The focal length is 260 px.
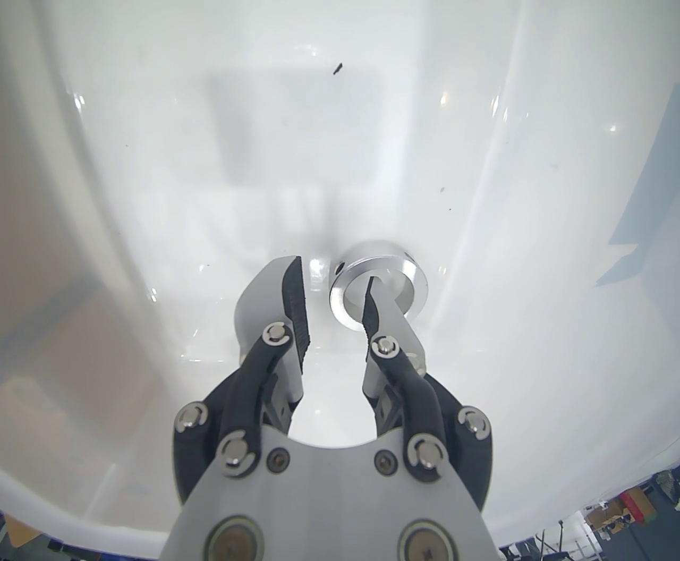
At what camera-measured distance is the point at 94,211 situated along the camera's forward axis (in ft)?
0.366

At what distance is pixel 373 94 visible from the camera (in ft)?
0.312

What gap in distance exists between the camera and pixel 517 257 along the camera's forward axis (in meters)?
0.137

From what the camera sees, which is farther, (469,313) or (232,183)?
(469,313)

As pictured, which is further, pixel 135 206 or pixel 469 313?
pixel 469 313

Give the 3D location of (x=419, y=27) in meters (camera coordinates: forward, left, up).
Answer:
(0.084, -0.032, 0.092)

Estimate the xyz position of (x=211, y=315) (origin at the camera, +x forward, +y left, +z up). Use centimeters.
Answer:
(14.8, 7.0, -1.8)

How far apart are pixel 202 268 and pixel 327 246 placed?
0.218ft

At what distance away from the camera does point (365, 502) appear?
0.168 ft

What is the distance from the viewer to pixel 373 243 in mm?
128

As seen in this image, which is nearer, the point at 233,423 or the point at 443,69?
the point at 233,423

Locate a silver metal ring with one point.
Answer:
(347, 275)

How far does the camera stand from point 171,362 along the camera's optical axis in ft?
0.529

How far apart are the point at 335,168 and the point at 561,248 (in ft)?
0.436

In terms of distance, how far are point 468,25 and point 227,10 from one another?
0.281ft

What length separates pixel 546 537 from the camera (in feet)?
9.001

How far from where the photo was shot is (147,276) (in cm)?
13.2

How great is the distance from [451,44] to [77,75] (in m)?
0.141
